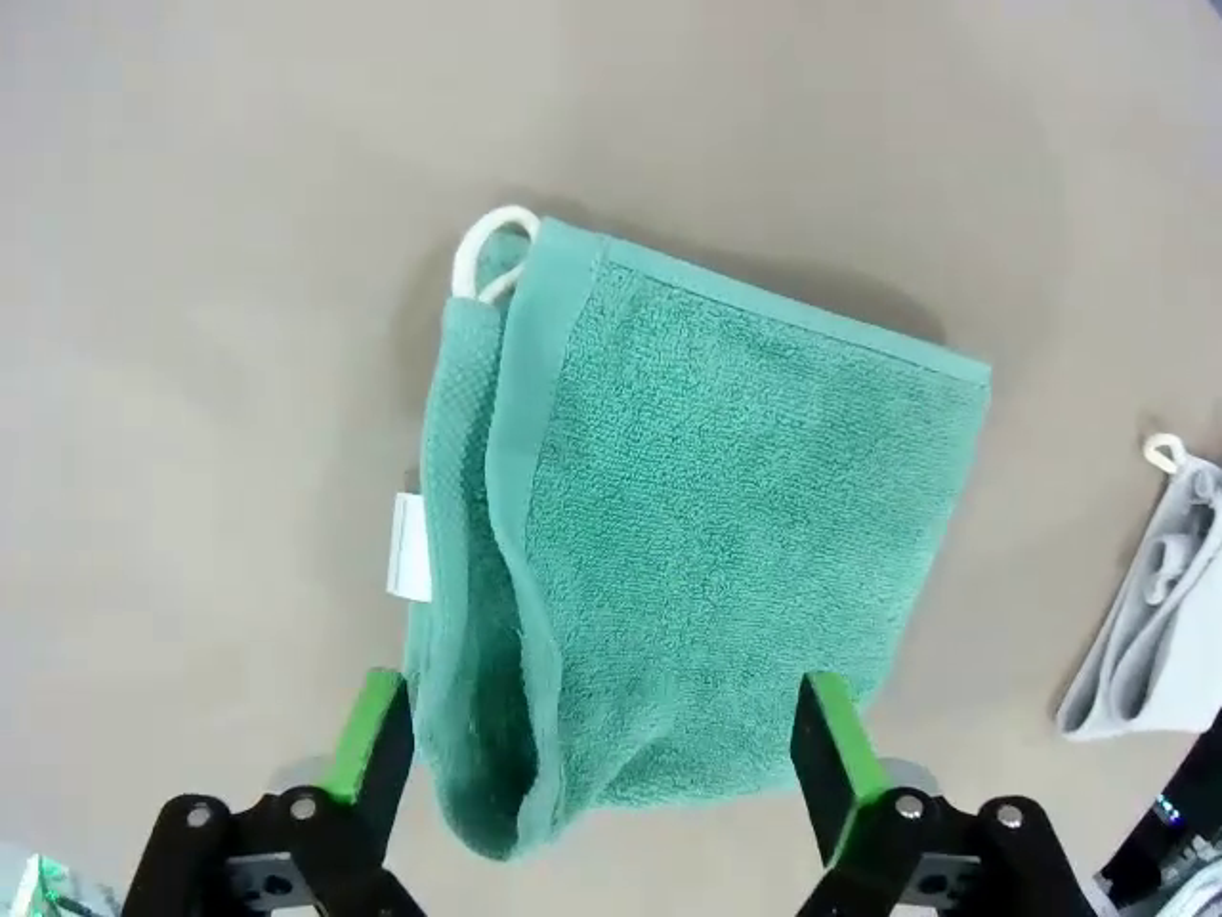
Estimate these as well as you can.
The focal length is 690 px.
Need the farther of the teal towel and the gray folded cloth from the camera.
the gray folded cloth

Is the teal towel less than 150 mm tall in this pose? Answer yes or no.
yes

